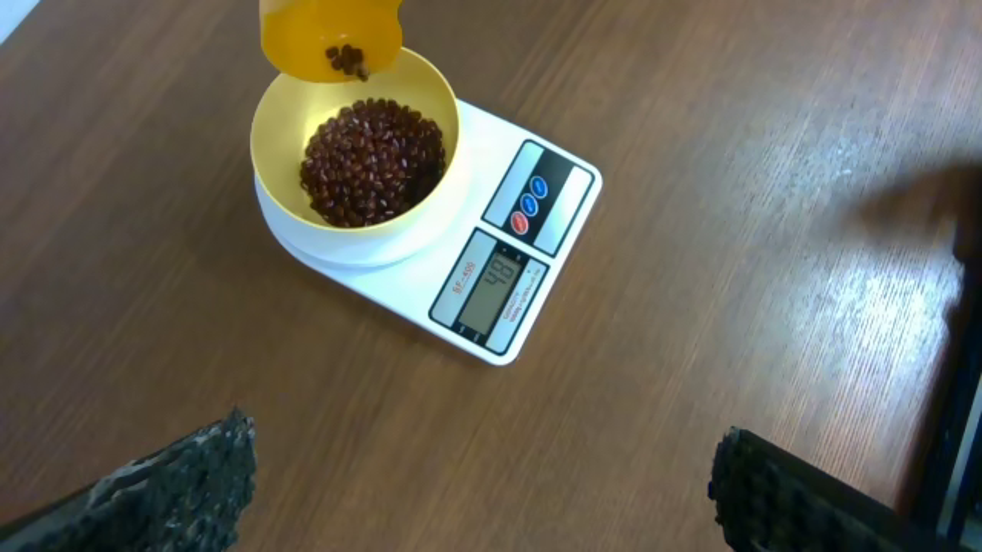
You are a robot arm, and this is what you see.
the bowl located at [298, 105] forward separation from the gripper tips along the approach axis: 25.0cm
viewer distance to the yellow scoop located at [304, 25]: 22.5cm
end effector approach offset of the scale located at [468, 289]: 21.6cm
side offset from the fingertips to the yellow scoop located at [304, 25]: left by 8.5cm
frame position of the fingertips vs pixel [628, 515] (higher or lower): higher
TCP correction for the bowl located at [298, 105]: left by 11.9cm, then up by 3.3cm
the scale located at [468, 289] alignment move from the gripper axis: left by 1.5cm, then down by 7.7cm
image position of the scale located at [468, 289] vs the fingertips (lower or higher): higher
